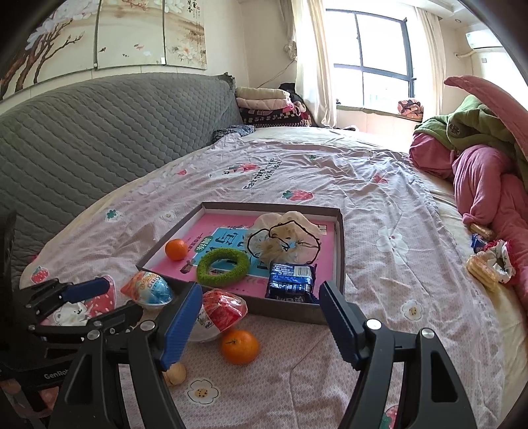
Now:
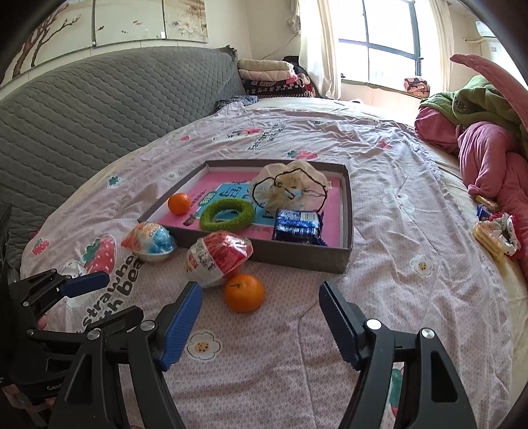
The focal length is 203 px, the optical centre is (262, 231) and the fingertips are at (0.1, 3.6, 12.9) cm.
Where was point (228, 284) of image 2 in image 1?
[224, 341]
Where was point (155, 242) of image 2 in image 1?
[154, 293]
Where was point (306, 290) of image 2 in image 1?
[298, 343]
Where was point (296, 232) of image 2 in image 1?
[289, 289]
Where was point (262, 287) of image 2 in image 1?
[257, 341]
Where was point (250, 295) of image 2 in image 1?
[246, 350]
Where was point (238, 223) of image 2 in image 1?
[233, 276]
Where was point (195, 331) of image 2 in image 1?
[195, 378]
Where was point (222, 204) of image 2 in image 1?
[218, 254]
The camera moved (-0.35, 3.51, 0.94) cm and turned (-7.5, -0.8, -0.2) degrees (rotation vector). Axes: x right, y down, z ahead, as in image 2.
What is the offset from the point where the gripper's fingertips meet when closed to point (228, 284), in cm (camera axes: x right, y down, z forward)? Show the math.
Match in image 1: (224, 341)
Lens distortion: too large to triangulate
Depth by eye ≈ 18.4 cm
Right of the camera ≈ -3.2 cm
Down from the camera ≈ 5.1 cm
From the fingertips = (right, down, depth) − fingertips = (-3.2, 5.1, 18.4) − (0.1, 3.6, 12.9) = (-3.3, 1.5, 5.5) cm
Would closing now pinch that exact spot? no
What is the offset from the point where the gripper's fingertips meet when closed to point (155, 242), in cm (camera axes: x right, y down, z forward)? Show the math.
Match in image 1: (154, 293)
Lens distortion: too large to triangulate
Depth by eye ≈ 22.3 cm
Right of the camera ≈ -12.9 cm
Down from the camera ≈ 1.3 cm
From the fingertips = (right, down, depth) − fingertips = (-12.9, 1.3, 22.3) − (0.1, 3.6, 12.9) = (-13.0, -2.3, 9.4) cm
Would closing now pinch that exact spot? no
